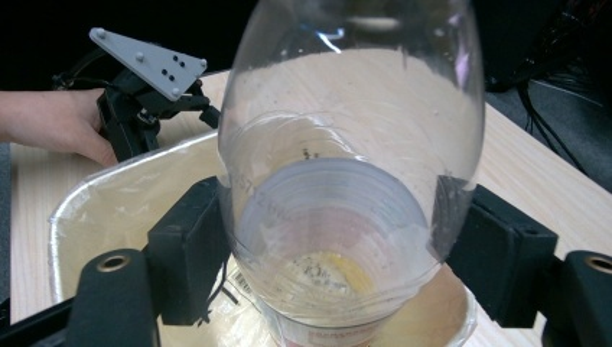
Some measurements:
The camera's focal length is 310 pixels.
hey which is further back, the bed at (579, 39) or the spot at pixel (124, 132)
Not in this picture.
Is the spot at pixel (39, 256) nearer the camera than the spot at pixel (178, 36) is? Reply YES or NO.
YES.
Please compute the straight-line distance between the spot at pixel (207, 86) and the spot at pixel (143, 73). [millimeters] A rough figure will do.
214
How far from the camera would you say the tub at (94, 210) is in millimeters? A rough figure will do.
161
